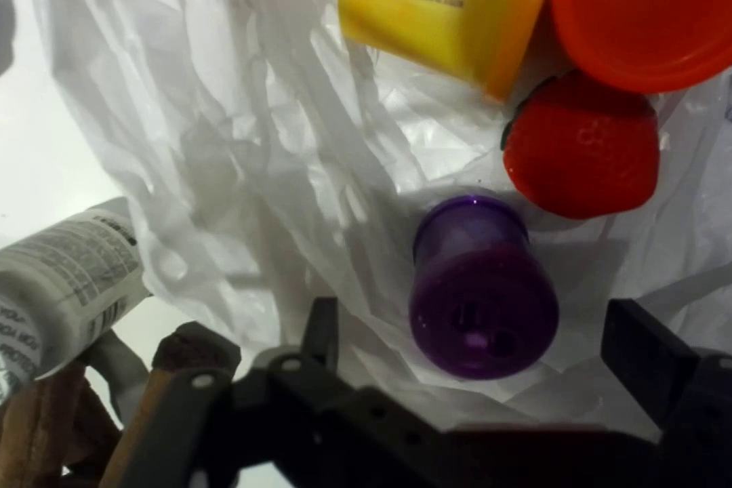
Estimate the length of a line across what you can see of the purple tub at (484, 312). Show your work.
Physical size ≈ 6.7 cm
Edge pixels: (483, 196), (483, 379)
Size in pixels = 379 - 196 = 183 px
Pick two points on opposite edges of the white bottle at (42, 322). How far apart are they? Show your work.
Physical size ≈ 4.6 cm
Edge pixels: (7, 246), (63, 367)
Size in pixels = √((63 - 7)² + (367 - 246)²) = 133 px
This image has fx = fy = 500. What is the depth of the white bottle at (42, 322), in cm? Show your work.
Depth = focal length × physical size / size in pixels = 500 × 4.6 / 133 = 17.3 cm
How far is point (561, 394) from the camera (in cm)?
21.9
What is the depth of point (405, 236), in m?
0.20
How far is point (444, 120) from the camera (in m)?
0.18
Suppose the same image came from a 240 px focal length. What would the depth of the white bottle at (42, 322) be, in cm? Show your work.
Depth = focal length × physical size / size in pixels = 240 × 4.6 / 133 = 8.3 cm
